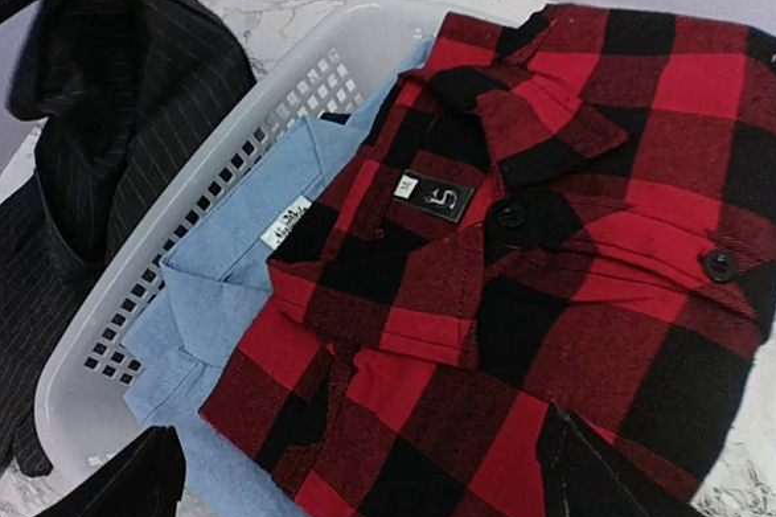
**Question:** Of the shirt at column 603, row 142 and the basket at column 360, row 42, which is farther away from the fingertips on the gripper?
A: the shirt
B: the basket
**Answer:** B: the basket

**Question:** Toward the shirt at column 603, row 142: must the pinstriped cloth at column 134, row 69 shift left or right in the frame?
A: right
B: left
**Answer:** A: right

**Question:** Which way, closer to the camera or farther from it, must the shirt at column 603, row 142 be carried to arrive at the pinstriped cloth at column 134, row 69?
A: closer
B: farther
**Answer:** B: farther

